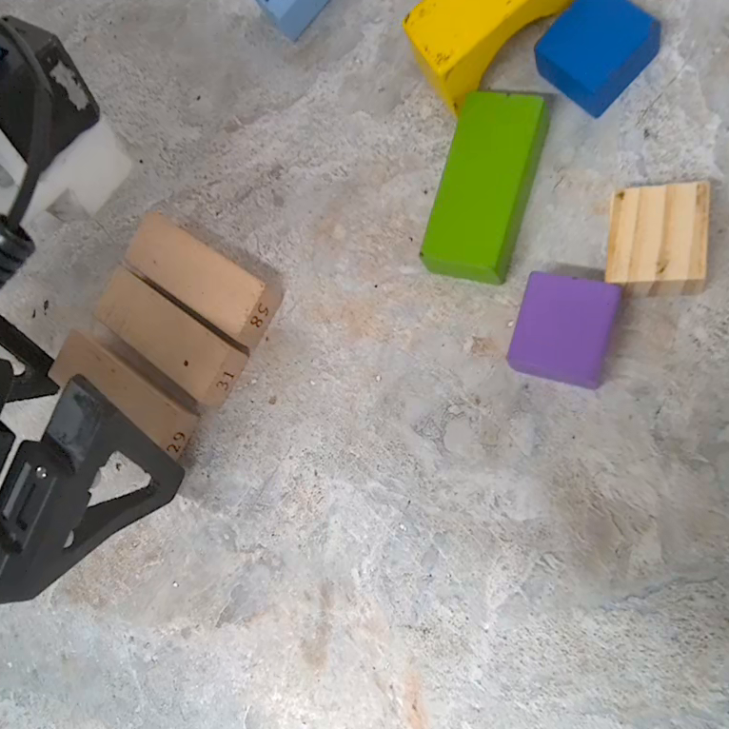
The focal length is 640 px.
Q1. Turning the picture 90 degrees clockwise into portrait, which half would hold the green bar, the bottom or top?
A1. Bottom.

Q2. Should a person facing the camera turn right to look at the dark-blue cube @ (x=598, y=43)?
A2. No.

